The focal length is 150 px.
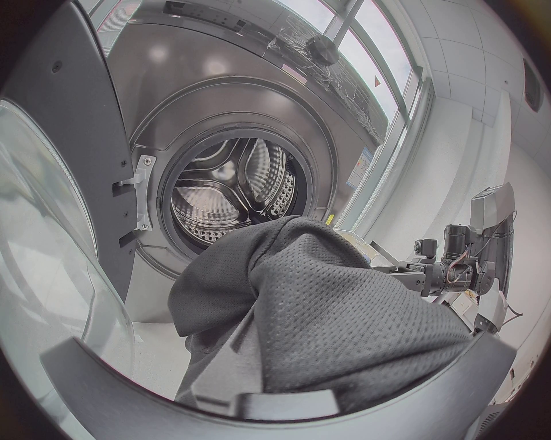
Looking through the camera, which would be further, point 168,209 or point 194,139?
point 168,209

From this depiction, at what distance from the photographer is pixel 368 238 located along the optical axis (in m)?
2.02

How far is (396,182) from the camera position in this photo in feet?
5.26

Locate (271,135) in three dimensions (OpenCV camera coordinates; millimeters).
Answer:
(-6, -137, 224)

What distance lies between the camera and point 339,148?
0.29 metres

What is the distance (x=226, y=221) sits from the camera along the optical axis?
601 mm

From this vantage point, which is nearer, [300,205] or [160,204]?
[160,204]

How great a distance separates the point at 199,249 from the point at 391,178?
2213mm

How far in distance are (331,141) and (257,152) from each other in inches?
12.47

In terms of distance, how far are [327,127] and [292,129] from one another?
0.242 feet

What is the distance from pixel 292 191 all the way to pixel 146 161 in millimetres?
315

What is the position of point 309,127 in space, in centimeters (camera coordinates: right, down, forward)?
(6.3, -17.1, 24.5)

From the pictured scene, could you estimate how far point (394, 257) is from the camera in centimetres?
176.5

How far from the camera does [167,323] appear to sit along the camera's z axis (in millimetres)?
367

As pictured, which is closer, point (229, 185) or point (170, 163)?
point (170, 163)

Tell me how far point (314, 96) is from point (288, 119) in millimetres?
63

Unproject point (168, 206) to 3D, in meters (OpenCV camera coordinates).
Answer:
(-0.175, -0.021, 0.213)

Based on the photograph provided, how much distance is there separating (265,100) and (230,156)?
0.31 m

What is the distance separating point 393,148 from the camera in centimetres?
148.2

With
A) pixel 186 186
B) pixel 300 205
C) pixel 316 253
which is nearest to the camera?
pixel 316 253

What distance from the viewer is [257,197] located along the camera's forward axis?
627 mm

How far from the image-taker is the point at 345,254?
72mm

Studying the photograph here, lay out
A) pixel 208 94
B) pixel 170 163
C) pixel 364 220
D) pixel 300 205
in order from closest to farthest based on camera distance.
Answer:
pixel 208 94, pixel 170 163, pixel 300 205, pixel 364 220
